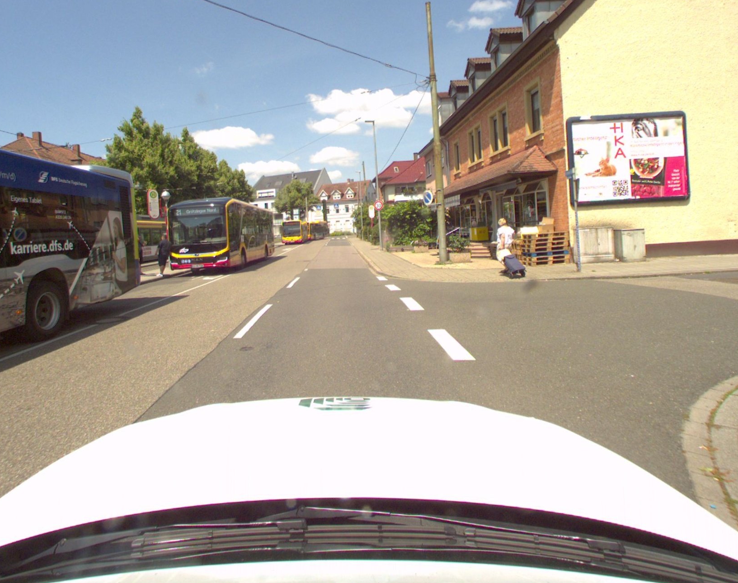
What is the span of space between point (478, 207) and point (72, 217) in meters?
19.9

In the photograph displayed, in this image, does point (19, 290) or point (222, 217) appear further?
point (222, 217)

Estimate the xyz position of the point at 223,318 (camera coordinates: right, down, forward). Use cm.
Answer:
(-268, 47, 790)

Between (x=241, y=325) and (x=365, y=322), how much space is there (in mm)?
2043

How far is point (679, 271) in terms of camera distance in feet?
41.5

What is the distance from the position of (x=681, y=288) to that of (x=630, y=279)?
1691 mm

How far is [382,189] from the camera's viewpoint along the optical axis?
209 feet

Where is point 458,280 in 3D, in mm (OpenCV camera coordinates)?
(2536, -353, 13210)

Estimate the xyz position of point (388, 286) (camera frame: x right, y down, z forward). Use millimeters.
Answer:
(465, -176, 11963)

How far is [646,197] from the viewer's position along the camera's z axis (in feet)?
48.0

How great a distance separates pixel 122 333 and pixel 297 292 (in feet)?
15.5

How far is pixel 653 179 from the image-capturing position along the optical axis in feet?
48.0

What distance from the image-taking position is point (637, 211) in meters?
14.8

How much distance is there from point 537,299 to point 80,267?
857cm

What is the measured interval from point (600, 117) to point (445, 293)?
8852 millimetres

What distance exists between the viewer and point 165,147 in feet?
138

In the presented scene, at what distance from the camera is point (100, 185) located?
26.9 ft

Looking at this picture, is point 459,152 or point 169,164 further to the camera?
point 169,164

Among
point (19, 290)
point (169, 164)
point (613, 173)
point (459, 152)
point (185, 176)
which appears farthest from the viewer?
point (185, 176)

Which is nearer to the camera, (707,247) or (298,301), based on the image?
(298,301)

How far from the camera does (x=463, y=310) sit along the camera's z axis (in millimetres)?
7945

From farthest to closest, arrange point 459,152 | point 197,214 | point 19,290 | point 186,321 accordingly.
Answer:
point 459,152, point 197,214, point 186,321, point 19,290

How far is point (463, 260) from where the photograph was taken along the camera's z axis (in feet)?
57.3
